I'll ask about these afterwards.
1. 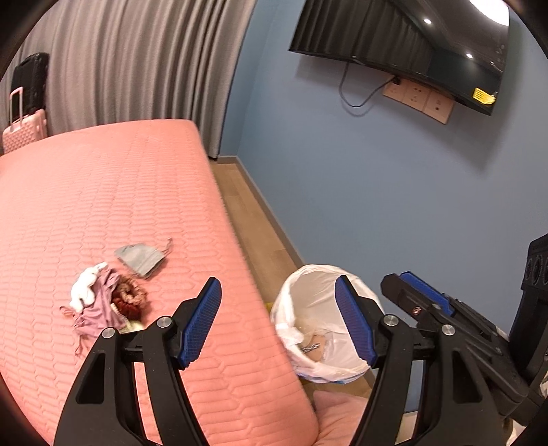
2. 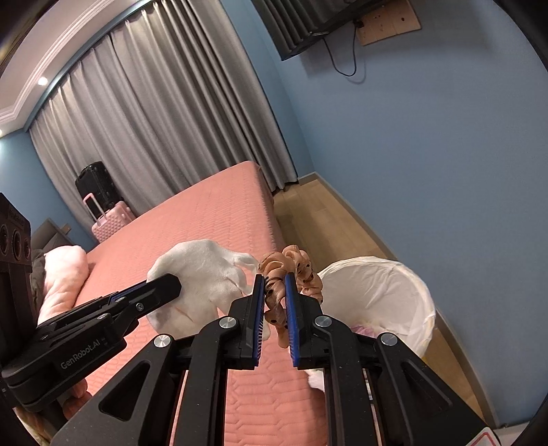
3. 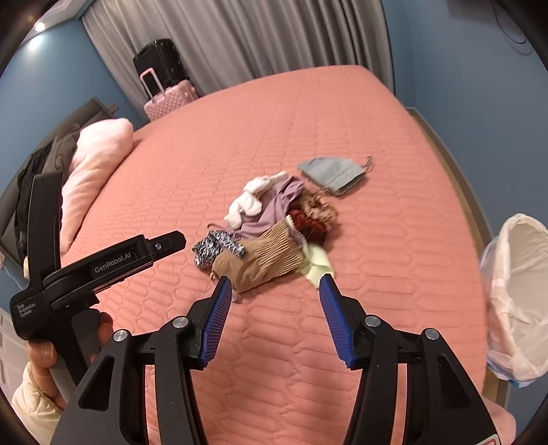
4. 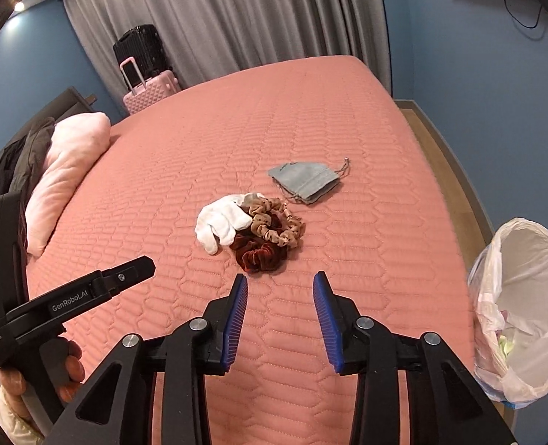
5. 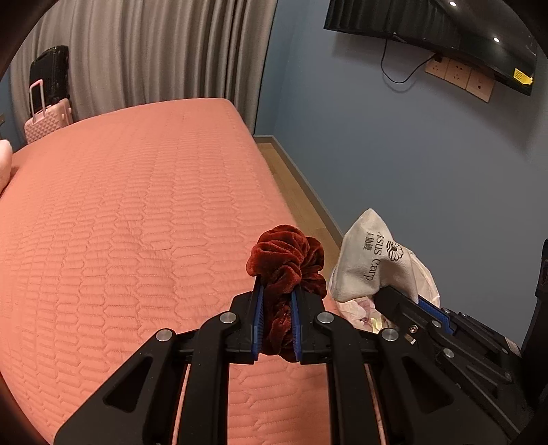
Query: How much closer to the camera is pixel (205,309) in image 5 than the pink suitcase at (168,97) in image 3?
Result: 1092 mm.
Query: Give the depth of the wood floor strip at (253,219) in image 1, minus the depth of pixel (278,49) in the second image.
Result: 585 mm.
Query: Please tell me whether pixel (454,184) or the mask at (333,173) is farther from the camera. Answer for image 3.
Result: Pixel (454,184).
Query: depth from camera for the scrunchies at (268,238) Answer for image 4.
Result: 255 mm.
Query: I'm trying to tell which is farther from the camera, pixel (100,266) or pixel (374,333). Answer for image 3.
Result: Pixel (100,266).
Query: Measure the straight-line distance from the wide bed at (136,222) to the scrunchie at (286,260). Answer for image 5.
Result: 359 mm.
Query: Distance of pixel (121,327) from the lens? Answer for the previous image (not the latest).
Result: 261 mm.
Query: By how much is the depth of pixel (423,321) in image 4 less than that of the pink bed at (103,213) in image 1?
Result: 225 mm.
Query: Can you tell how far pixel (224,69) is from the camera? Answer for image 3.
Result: 1311 mm.
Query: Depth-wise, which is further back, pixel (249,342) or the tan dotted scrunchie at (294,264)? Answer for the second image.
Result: The tan dotted scrunchie at (294,264).
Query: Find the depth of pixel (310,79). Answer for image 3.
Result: 730 mm.
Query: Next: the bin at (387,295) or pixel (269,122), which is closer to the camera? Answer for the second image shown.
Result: The bin at (387,295).
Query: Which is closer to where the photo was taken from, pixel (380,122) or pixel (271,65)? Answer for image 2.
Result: Pixel (380,122).
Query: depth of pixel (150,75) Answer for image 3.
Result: 1183 mm.
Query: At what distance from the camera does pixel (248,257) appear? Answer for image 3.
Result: 226 mm.
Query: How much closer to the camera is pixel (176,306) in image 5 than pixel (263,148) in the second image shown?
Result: 1451 mm.
